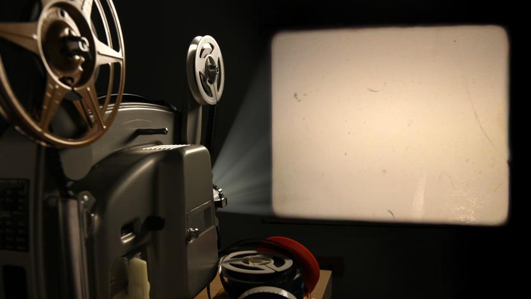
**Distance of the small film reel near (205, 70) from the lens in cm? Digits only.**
63.2

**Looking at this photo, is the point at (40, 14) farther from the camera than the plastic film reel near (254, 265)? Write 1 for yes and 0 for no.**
0

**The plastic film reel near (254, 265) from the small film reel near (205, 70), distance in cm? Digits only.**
21.9

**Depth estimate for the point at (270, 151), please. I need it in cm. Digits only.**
84.6

